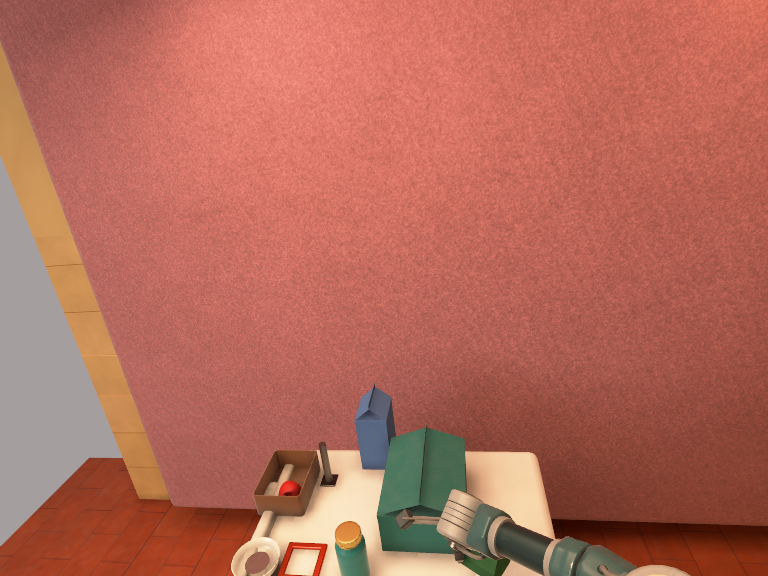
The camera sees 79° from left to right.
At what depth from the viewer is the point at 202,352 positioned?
5.991ft

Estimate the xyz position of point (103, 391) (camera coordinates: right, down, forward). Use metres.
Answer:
(-1.343, 0.495, 2.246)

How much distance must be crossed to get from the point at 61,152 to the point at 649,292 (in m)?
1.992

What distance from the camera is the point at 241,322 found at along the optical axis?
1747 millimetres

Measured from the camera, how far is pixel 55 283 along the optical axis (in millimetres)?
2043

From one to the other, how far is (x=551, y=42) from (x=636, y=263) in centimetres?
70.1

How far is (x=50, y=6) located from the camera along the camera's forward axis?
4.627 feet

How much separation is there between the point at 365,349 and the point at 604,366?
0.832m

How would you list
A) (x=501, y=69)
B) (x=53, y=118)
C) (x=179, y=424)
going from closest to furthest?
(x=501, y=69)
(x=53, y=118)
(x=179, y=424)

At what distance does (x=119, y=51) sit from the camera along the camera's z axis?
143.3cm

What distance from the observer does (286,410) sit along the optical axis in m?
1.878

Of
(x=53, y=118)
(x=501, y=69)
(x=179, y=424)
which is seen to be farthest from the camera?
(x=179, y=424)

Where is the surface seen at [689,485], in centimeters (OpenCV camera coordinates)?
(113.7, 73.5, 174.6)

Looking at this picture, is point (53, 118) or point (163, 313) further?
point (163, 313)

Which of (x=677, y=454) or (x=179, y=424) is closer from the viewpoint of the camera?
(x=677, y=454)

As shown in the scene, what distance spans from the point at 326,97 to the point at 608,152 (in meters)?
0.838

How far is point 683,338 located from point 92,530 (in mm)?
2768

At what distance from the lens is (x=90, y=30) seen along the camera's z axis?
1421 millimetres

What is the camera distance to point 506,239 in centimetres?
148.7

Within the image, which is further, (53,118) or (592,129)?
(53,118)

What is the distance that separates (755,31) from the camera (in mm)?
1193

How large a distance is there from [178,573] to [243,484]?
479 mm

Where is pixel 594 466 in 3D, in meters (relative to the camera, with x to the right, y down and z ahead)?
(0.796, 0.675, 1.773)
